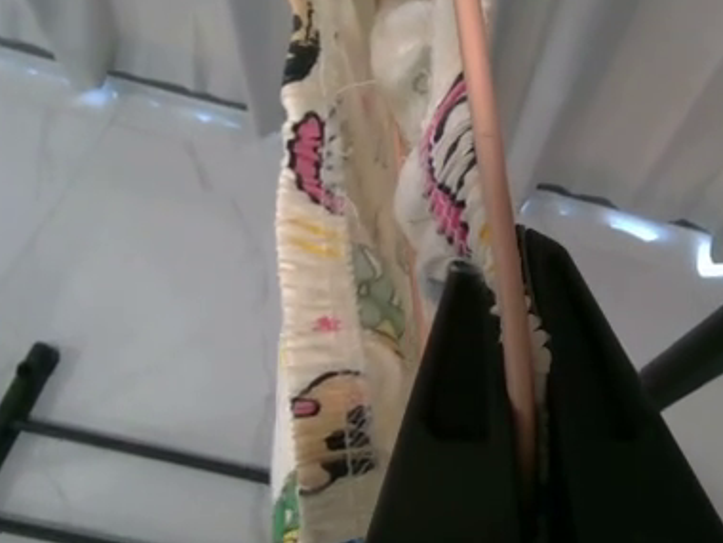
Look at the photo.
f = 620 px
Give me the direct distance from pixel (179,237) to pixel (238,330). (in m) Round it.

Estimated: 0.2 m.

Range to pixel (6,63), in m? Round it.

Estimated at 1.4 m.

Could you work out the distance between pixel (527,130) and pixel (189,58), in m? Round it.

~0.7 m

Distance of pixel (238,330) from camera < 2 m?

Yes

